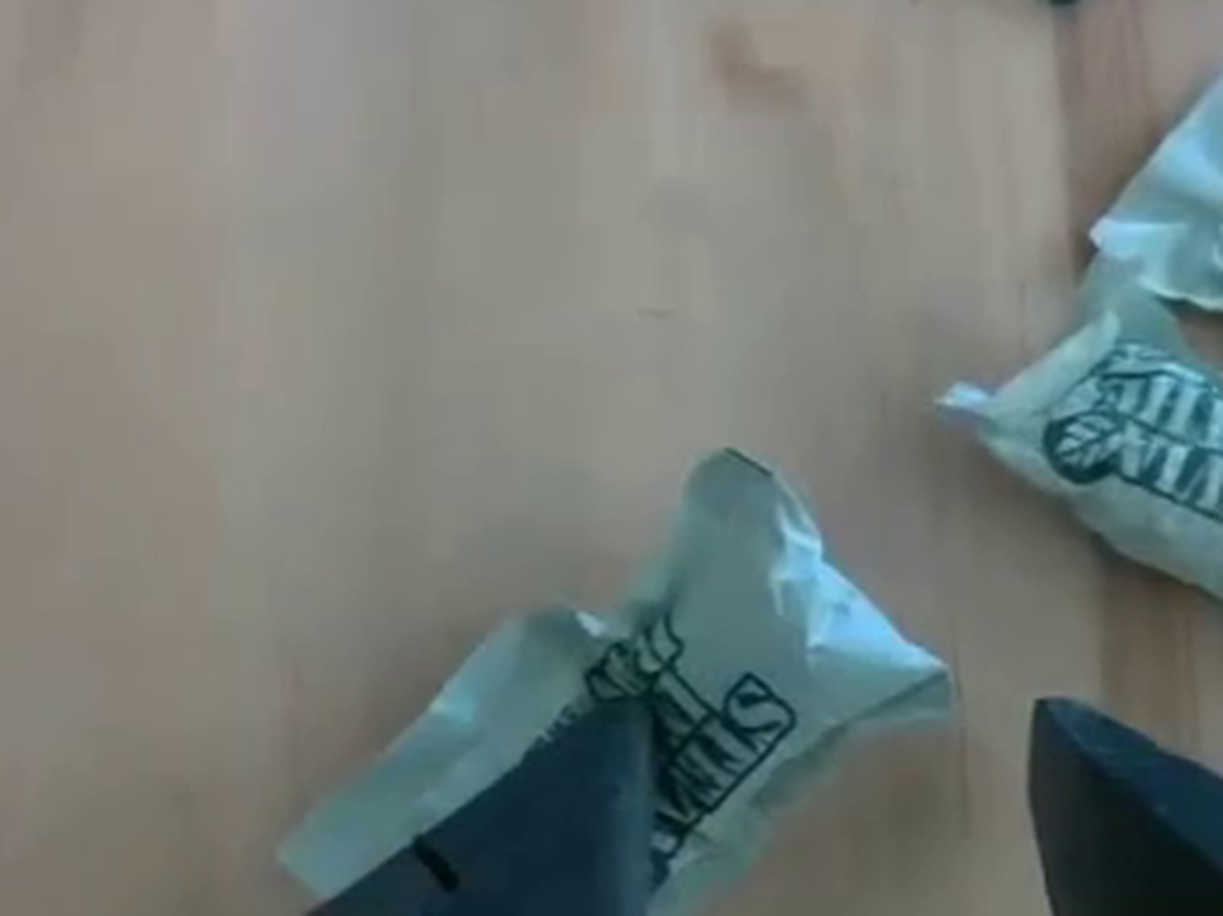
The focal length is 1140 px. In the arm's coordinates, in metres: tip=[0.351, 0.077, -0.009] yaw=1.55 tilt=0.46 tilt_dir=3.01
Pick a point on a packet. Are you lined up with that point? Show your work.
Packet: pixel (662, 732)
Where the gripper would land: (859, 760)
Offset right in the image ≈ -0.019 m
Offset up in the image ≈ 0.004 m
Image right, in the arm's axes = (cos(yaw), sin(yaw)) = (cos(1.55), sin(1.55)) = (0.021, 1.000)
Image up, in the arm's axes = (-sin(yaw), cos(yaw)) = (-1.000, 0.021)
Move = offset right × image right + offset up × image up = -0.019 × (0.021, 1.000) + 0.004 × (-1.000, 0.021) = (-0.004, -0.019) m
New position = tip + move = (0.351, 0.077) + (-0.004, -0.019) = (0.347, 0.058) m
Length of the move = √((-0.004)² + (-0.019)²) = 0.019 m
Lined up (within 0.02 m)? 0.019 < 0.02, so yes
